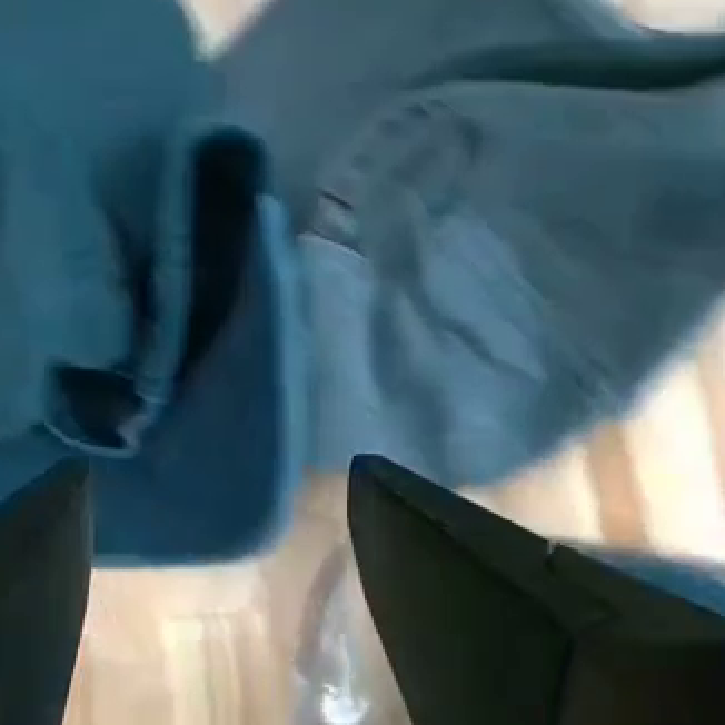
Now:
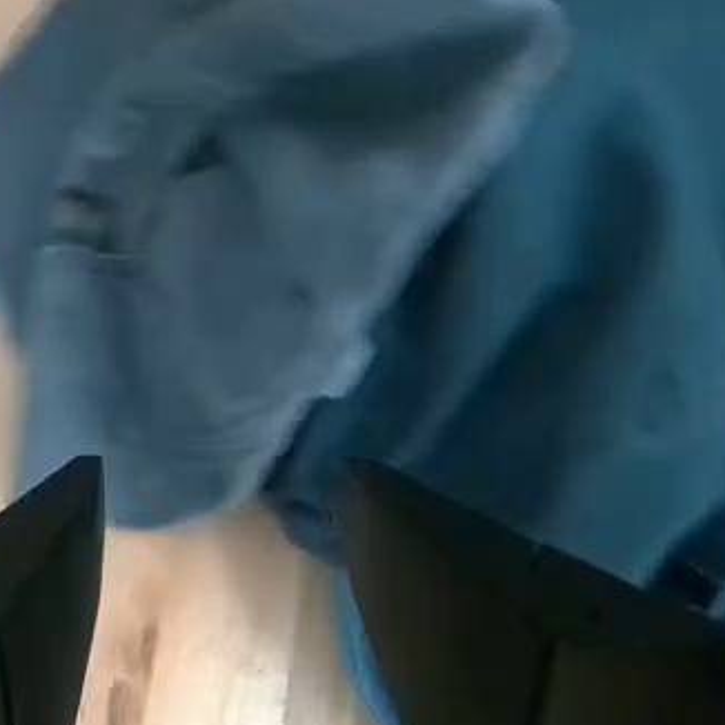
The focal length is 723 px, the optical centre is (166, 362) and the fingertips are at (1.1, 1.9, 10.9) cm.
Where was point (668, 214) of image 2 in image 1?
[6, 182]
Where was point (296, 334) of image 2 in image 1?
out of view
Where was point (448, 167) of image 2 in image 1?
out of view
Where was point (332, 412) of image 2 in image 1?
out of view
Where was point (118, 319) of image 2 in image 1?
out of view
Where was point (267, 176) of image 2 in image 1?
out of view
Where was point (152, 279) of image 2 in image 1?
out of view
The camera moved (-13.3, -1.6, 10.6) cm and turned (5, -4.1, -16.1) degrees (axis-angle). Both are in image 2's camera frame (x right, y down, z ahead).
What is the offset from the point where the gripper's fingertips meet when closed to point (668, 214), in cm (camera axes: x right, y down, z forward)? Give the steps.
Same point in image 1: (6, 182)
Lens distortion: small
Corrected for the turn = (6, 182) rotated by (-5, 4.1, 16.1) degrees = (107, 220)
Parallax in x = 107 - 668 = -561 px
Pixels from centre = 107 - 166 = -59 px
Depth = (focal length * move right - pixels from centre * move ahead) / parallax = (723 * (-13.3) - (-59) * 10.6) / (-561) = (-9615.9 - (-625.4)) / (-561) = -8990.5 / (-561) = 16.0 cm
Right of the camera = (x - centre x) * depth / focal length = (668 - 166) * 16.0 / 723 = 11.1 cm
Down from the camera = (y - centre y) * depth / focal length = (214 - 362) * 16.0 / 723 = -3.3 cm
Offset = (right, down, depth) - fingertips = (11.1, -3.3, 16.0) - (1.1, 1.9, 10.9) = (10.0, -5.2, 5.1) cm
Between the fingers? no
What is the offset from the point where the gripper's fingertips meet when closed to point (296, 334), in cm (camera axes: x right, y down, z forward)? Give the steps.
Same point in image 1: out of view, so can't triangulate
Depth ≈ 17.2 cm
Right of the camera = (x - centre x) * depth / focal length = (296 - 166) * 17.2 / 723 = 3.1 cm
Down from the camera = (y - centre y) * depth / focal length = (334 - 362) * 17.2 / 723 = -0.7 cm
Offset = (right, down, depth) - fingertips = (3.1, -0.7, 17.2) - (1.1, 1.9, 10.9) = (2.0, -2.6, 6.3) cm
Between the fingers? no
